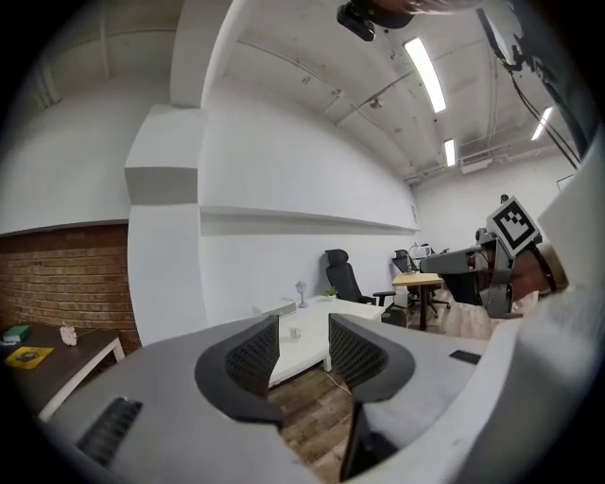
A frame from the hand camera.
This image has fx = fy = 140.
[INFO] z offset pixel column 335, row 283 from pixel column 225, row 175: 0.39 m
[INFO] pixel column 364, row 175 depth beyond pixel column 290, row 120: 0.72 m
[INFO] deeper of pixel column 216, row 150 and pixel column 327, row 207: pixel column 327, row 207
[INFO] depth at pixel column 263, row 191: 1.00 m
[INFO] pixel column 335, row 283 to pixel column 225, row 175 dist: 1.22 m
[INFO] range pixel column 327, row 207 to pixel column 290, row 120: 1.10 m
